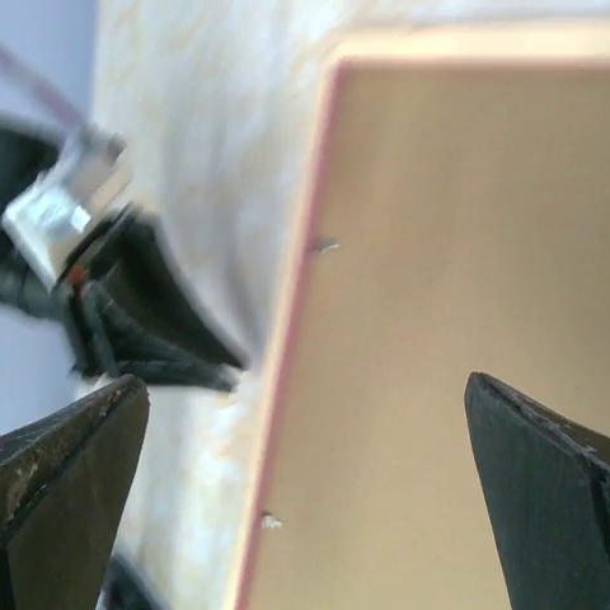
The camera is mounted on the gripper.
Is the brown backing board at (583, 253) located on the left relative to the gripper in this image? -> no
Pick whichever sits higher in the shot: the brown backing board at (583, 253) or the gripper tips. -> the brown backing board at (583, 253)
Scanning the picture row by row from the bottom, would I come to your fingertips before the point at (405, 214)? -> yes
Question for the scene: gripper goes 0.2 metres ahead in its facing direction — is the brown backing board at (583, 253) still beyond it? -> no
